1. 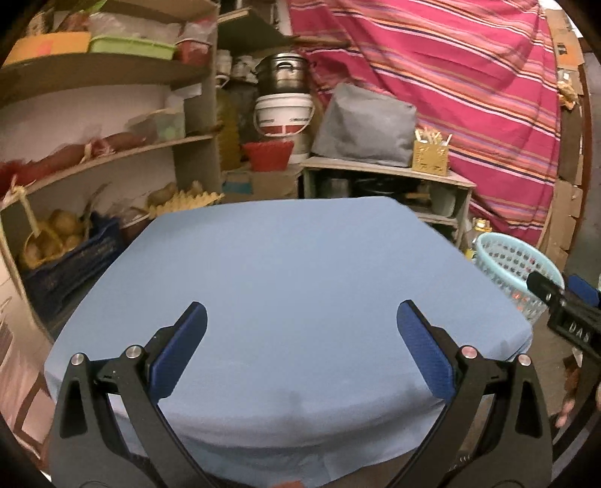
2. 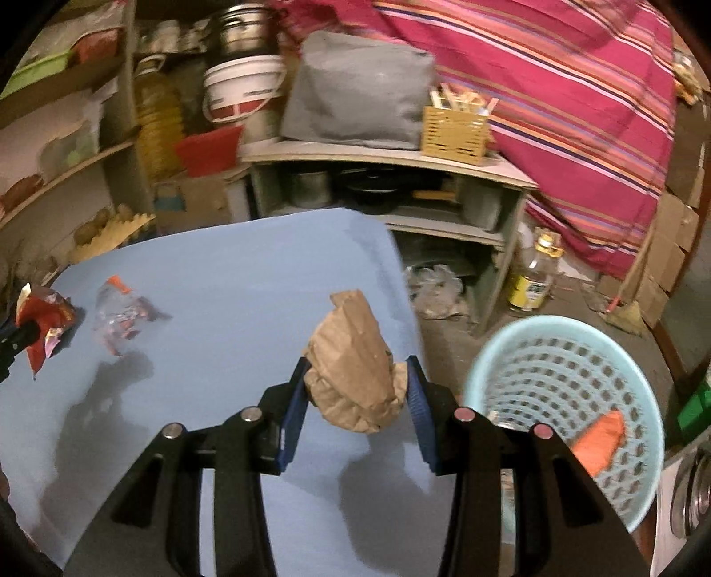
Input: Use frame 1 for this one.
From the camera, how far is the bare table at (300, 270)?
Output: 36.4 cm from the camera.
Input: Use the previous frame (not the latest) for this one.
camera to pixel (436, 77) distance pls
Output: The camera is 88.1 cm from pixel (436, 77).
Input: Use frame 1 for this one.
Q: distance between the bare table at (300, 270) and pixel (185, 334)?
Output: roughly 28.5 cm
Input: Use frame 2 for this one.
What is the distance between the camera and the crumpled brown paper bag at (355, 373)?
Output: It's about 10.0 cm away.
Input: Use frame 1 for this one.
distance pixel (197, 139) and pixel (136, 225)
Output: Approximately 39.8 cm.
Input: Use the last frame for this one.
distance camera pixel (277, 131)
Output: 84.6 cm or so.
